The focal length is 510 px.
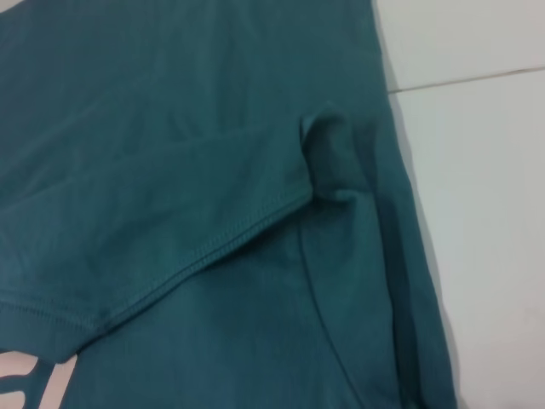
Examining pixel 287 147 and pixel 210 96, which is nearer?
pixel 287 147

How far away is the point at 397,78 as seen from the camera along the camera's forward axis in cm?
31.5

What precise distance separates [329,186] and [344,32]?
136 millimetres

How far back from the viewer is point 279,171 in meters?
0.26

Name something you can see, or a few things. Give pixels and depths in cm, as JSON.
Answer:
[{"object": "smaller pucker", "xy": [331, 158], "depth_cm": 27.0}]

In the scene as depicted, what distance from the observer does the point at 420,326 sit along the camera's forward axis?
22.9cm

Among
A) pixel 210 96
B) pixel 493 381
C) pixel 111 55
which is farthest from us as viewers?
pixel 111 55

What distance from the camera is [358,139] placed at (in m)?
0.29

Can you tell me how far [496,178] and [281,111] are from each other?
13.3 centimetres

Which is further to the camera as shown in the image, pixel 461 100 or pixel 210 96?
pixel 210 96

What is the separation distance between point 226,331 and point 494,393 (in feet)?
0.39

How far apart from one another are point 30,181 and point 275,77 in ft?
0.59

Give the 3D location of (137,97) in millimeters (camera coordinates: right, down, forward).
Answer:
(-100, -78, 371)

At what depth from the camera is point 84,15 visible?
450 millimetres

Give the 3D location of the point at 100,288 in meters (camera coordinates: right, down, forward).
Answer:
(-0.097, 0.045, 0.284)

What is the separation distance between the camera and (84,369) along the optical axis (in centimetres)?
26.2

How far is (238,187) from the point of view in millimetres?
265

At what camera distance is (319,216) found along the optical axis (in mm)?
264
